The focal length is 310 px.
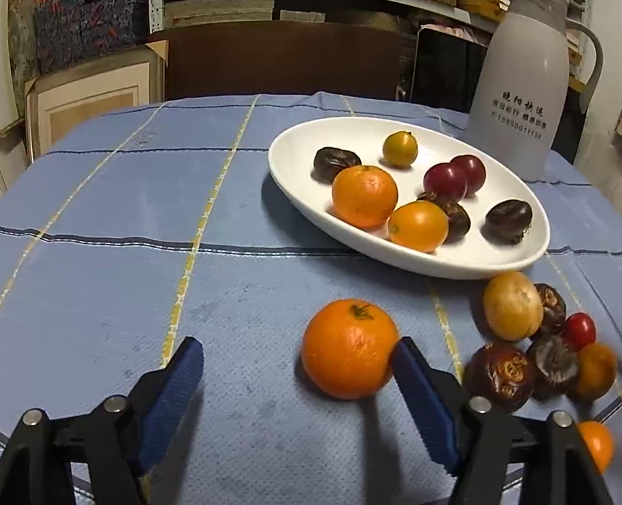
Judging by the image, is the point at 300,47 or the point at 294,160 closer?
the point at 294,160

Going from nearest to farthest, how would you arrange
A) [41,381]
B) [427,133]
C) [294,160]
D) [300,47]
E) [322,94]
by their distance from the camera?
1. [41,381]
2. [294,160]
3. [427,133]
4. [322,94]
5. [300,47]

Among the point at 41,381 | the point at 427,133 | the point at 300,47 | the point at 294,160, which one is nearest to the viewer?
the point at 41,381

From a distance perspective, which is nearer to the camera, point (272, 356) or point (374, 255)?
point (272, 356)

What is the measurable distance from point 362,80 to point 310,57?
0.205 m

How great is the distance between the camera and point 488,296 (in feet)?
0.544

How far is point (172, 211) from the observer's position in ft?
0.766

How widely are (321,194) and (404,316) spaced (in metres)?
0.124

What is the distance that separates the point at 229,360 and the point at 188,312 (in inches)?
1.56

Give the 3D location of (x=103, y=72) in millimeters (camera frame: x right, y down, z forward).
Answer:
(-730, -658, 788)

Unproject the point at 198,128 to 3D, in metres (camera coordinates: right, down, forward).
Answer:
(-0.148, -0.166, 0.373)

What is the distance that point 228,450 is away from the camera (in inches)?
4.43

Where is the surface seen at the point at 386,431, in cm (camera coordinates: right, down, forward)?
(3.6, 8.3, 12.5)

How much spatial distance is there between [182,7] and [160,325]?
1.168 meters

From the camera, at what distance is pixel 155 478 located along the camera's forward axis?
9.6 cm

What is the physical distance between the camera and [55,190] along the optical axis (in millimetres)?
249

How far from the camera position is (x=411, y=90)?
99.5cm

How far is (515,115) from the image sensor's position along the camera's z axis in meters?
0.317

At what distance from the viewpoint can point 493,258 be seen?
0.696 feet

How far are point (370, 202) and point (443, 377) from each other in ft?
0.443

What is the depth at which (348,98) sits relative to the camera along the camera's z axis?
525 millimetres

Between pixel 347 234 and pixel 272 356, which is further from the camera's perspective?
pixel 347 234

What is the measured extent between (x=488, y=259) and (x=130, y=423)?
23.9cm
